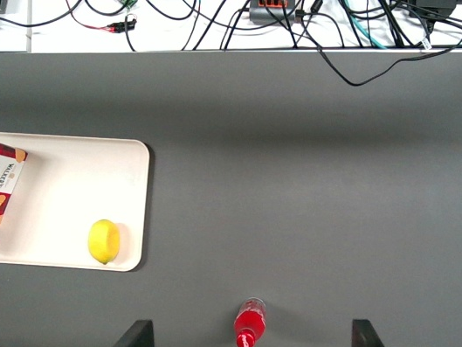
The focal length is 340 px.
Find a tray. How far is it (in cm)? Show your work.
Pixel: (77, 181)
Endpoints: (10, 198), (145, 206)
Apparent size = √((145 − 10)² + (206 − 198)²) = 135 px
True size ≈ 28.6 cm
Depth = focal length × true size / apparent size = 340 × 28.6 / 135 = 72.0 cm
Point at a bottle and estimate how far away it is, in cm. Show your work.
Pixel: (250, 323)
Endpoints: (234, 324), (265, 324)
Apparent size = 265 − 234 = 31 px
True size ≈ 5.1 cm
Depth = focal length × true size / apparent size = 340 × 5.1 / 31 = 55.9 cm
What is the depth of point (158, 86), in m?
0.714
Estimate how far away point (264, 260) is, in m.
0.682
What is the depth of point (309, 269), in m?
0.679
